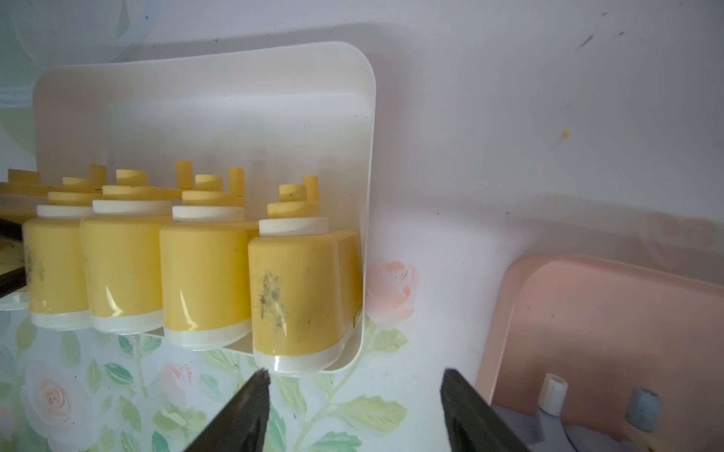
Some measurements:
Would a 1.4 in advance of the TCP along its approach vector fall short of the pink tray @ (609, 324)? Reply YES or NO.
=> YES
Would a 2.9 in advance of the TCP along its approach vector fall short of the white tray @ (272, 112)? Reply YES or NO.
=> YES
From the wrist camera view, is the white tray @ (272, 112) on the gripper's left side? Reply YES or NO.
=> YES
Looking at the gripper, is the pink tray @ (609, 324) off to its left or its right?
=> right
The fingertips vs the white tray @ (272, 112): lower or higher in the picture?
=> lower
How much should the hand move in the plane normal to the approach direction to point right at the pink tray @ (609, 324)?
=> right by 6.3 in / down by 1.2 in
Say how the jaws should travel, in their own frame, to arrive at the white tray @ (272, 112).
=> left by 2.6 in / up by 3.1 in / forward by 6.0 in
